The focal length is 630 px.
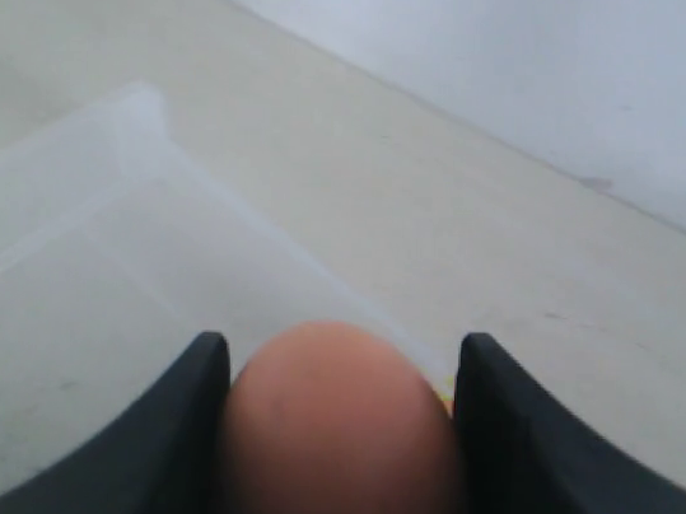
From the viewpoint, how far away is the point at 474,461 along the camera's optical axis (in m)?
0.11

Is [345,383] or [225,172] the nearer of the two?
[345,383]

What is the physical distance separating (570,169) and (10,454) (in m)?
0.38

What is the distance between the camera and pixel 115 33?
49.8 cm

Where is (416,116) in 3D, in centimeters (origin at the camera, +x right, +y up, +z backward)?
(5.7, 10.8, -47.5)

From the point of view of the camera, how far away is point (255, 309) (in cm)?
35.5

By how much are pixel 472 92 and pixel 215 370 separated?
0.39 m

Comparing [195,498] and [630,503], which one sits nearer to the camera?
[630,503]

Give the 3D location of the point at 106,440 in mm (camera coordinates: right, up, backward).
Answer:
(-30, -23, -83)

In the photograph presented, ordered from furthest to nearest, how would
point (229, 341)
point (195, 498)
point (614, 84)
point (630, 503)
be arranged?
1. point (614, 84)
2. point (229, 341)
3. point (195, 498)
4. point (630, 503)

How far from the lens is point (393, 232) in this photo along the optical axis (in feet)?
1.32

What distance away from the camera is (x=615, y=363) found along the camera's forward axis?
0.36 m

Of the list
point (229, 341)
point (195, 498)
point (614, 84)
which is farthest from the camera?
point (614, 84)

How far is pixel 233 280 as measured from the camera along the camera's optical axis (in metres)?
0.37

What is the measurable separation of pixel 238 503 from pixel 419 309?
0.28 metres

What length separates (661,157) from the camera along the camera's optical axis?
0.40 meters

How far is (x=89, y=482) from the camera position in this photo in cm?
7.3

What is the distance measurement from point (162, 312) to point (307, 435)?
265mm

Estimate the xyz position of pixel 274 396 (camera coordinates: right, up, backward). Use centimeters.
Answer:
(-1.1, -2.3, -10.6)

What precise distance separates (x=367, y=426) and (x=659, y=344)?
32.6cm

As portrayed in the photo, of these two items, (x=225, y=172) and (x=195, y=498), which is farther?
(x=225, y=172)

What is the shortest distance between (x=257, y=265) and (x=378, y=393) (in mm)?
275

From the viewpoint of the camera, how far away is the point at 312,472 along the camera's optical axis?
0.324ft
